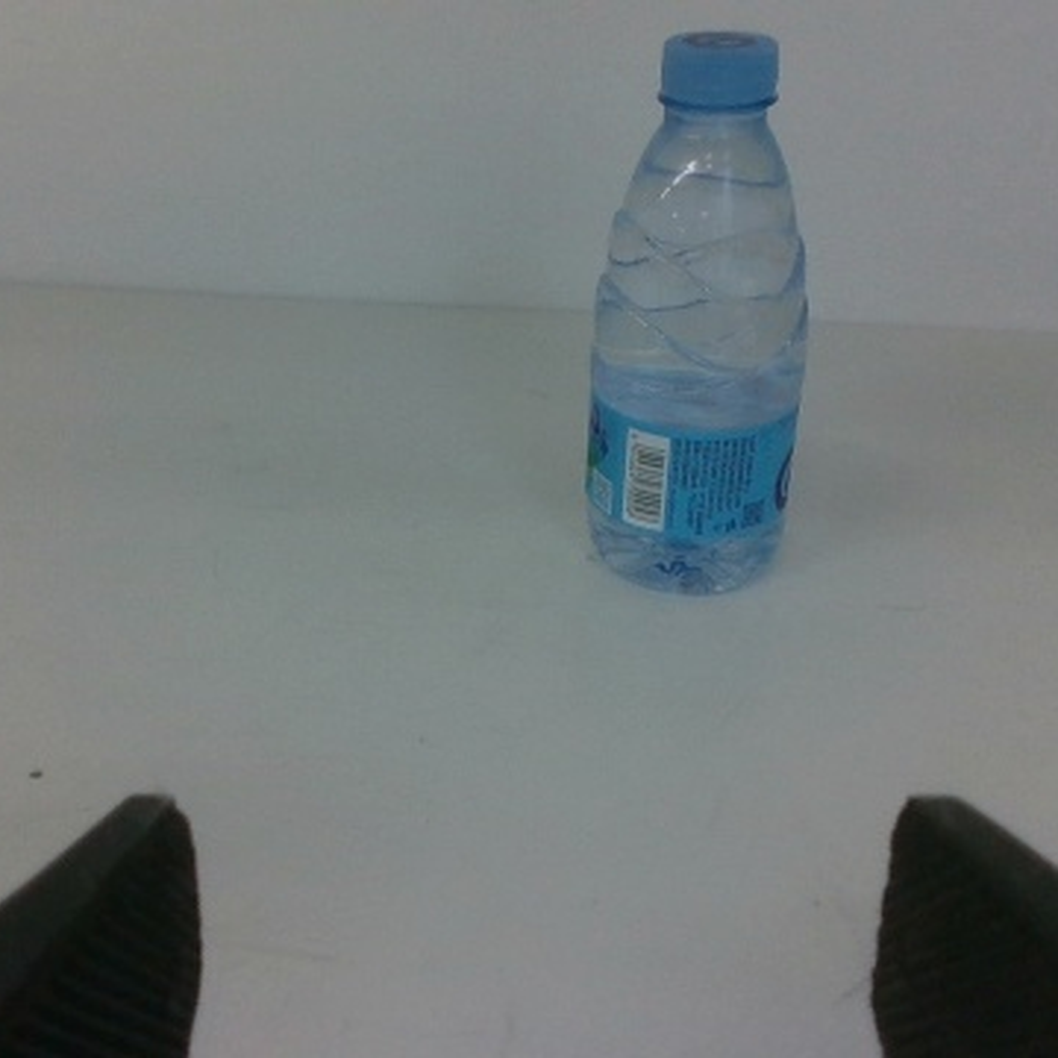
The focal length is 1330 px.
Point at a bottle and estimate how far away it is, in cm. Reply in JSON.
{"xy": [700, 307], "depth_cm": 37.5}
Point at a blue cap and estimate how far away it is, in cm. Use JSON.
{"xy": [721, 63], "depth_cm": 34.7}
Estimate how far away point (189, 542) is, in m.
0.458
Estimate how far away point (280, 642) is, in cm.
40.6
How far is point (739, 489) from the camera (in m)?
0.404
